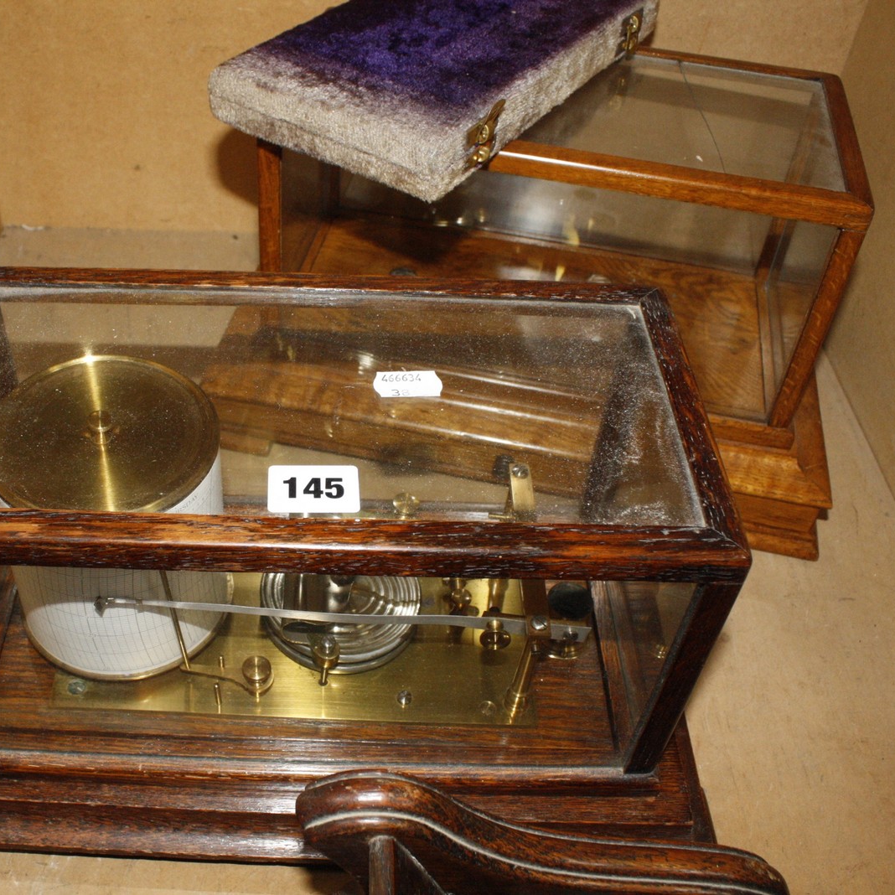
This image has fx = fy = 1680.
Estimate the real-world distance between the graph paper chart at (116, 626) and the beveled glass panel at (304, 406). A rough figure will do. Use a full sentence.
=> The real-world distance between the graph paper chart at (116, 626) and the beveled glass panel at (304, 406) is approximately 0.11 m.
